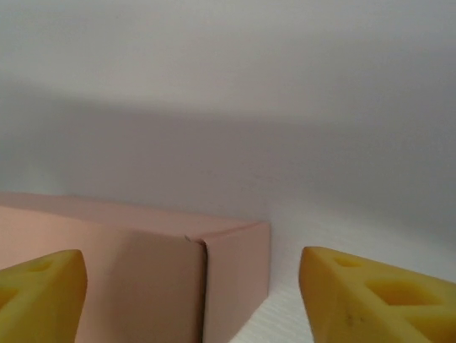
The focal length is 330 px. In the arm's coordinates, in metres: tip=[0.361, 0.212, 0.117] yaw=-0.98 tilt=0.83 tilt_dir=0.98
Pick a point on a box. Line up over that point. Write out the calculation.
Box: at (178, 277)
Going straight down, the gripper lands at: (191, 264)
Error right in the image ≈ -0.004 m
Error up in the image ≈ -0.004 m
Image right, in the arm's axes = (cos(yaw), sin(yaw)) = (cos(-0.98), sin(-0.98)) = (0.557, -0.830)
Image up, in the arm's axes = (-sin(yaw), cos(yaw)) = (0.830, 0.557)
Move = error right × image right + error up × image up = -0.004 × (0.557, -0.830) + (-0.004) × (0.830, 0.557) = (-0.006, 0.001) m
Target = tip + move = (0.361, 0.212) + (-0.006, 0.001) = (0.355, 0.213) m
Distance to move = √((-0.006)² + 0.001²) = 0.006 m
Lined up before the move (within 0.02 m)? 0.006 < 0.02, so yes
